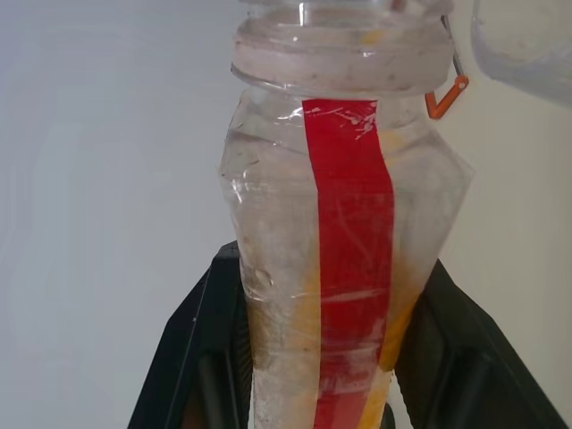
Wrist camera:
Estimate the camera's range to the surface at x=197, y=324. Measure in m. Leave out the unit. 0.063
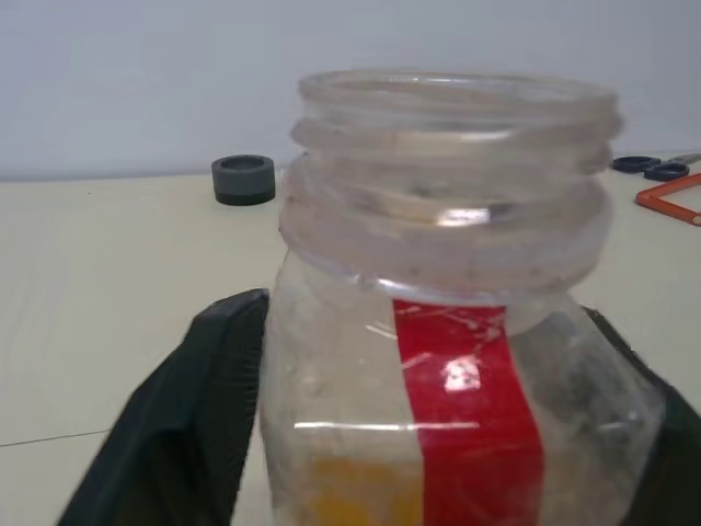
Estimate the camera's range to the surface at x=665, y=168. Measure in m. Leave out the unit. 0.524
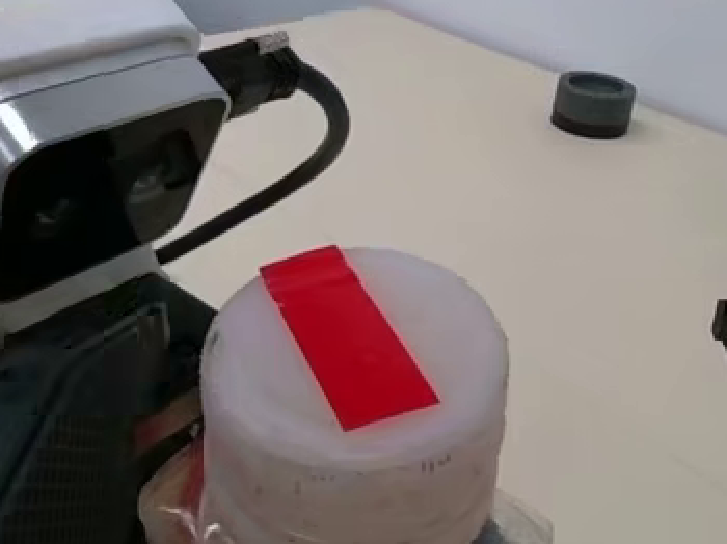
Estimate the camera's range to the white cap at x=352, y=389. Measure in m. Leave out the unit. 0.097
